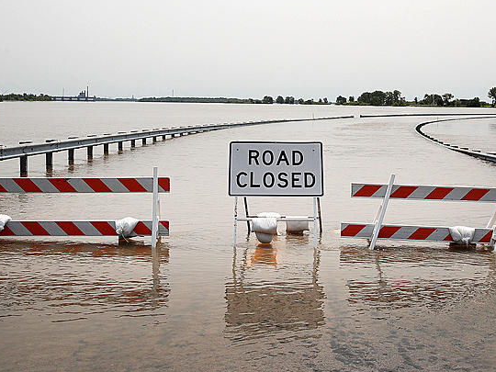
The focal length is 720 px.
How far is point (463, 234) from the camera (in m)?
10.375
